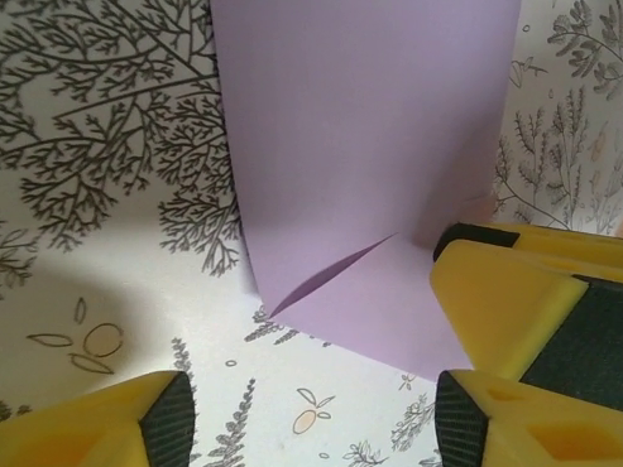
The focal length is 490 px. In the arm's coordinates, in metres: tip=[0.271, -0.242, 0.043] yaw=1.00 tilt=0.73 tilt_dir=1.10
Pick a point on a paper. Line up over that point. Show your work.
Paper: pixel (364, 73)
Spot straight below the gripper: (229, 327)
Offset right in the image ~ 0.042 m
Offset up in the image ~ 0.053 m
Image right, in the arm's axes = (cos(yaw), sin(yaw)) = (cos(1.00), sin(1.00)) = (0.540, 0.841)
Image up, in the arm's axes = (-sin(yaw), cos(yaw)) = (-0.841, 0.540)
Move = offset right * image right + offset up * image up = 0.042 * (0.540, 0.841) + 0.053 * (-0.841, 0.540) = (-0.022, 0.064) m
New position = tip + move = (0.271, -0.242) + (-0.022, 0.064) = (0.249, -0.178) m
Length of the move = sqrt((-0.022)**2 + 0.064**2) = 0.068 m
Already lined up (within 0.02 m)? 0.068 >= 0.02, so no
